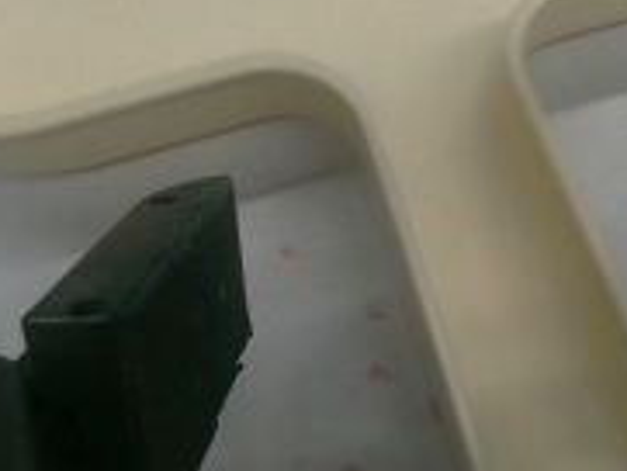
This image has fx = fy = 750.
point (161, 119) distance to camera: 13.1 centimeters
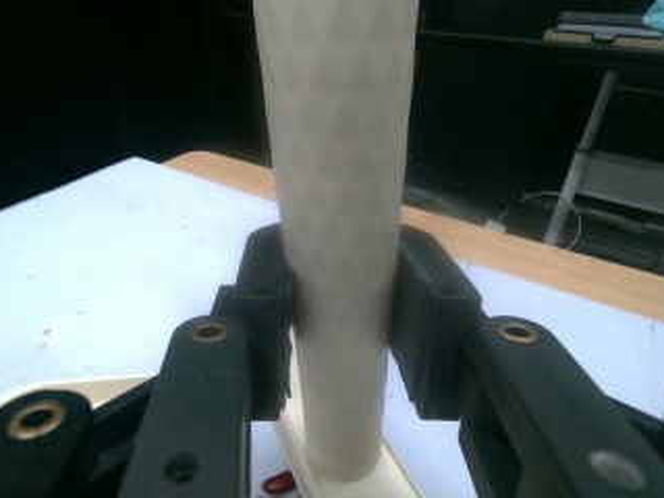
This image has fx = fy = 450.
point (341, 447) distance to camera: 11.9 centimeters
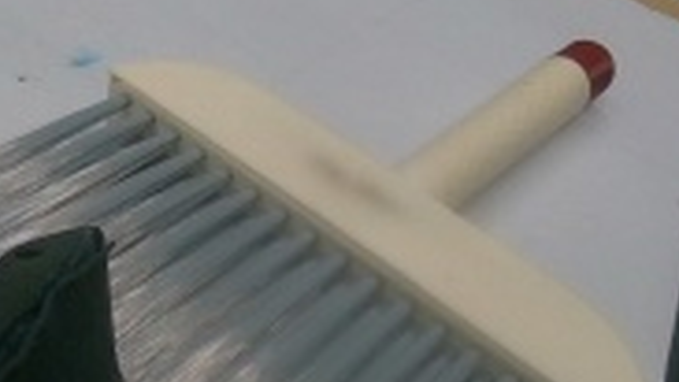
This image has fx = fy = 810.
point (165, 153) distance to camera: 21.2 centimeters
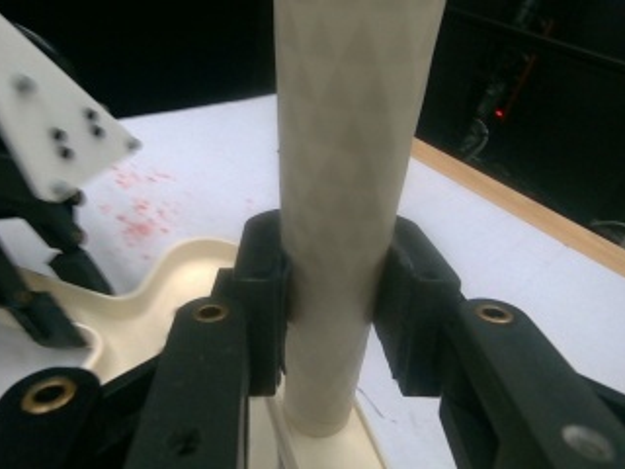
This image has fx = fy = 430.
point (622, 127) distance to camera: 145.9 centimeters
